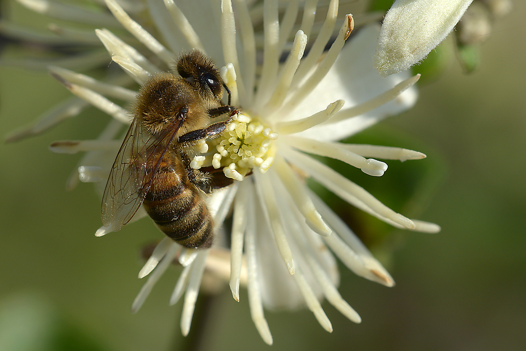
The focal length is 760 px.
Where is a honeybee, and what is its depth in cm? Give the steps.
Location: (169, 153)
Opposite edges: (156, 224), (195, 50)
Size in the image = √((195 - 156)² + (224 - 50)²) = 178 px
Actual size ≈ 1.1 cm
Distance from the camera = focal length × actual size / size in the image = 760 × 1.1 / 178 = 4.7 cm
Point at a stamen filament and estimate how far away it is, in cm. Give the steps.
Location: (254, 271)
Opposite edges: (249, 184), (268, 344)
Size in the image = √((268 - 249)² + (344 - 184)²) = 161 px
Actual size ≈ 1.1 cm
Distance from the camera = focal length × actual size / size in the image = 760 × 1.1 / 161 = 5.2 cm
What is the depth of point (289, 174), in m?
0.05
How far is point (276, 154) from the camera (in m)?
0.05
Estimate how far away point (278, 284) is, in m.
0.06
